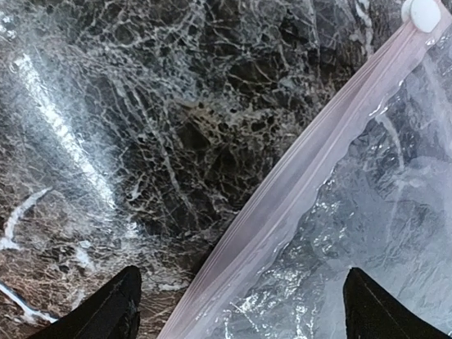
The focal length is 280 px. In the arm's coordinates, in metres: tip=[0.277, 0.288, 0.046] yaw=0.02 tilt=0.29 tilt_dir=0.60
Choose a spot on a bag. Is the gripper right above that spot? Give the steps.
Bag: at (392, 187)
Going straight down, the gripper lands at: (226, 236)
Offset right in the picture ≈ 0.092 m
Offset up in the picture ≈ 0.013 m
Picture right, in the arm's axes = (cos(yaw), sin(yaw)) = (cos(0.02), sin(0.02)) = (1.000, 0.020)
Picture up, in the arm's axes = (-sin(yaw), cos(yaw)) = (-0.020, 1.000)
Move = offset right × picture right + offset up × picture up = 0.092 × (1.000, 0.020) + 0.013 × (-0.020, 1.000) = (0.092, 0.015) m
New position = tip + move = (0.277, 0.288) + (0.092, 0.015) = (0.369, 0.303) m
Distance to move = √(0.092² + 0.015²) = 0.093 m
Lined up (within 0.02 m)? 0.093 ≥ 0.02, so no
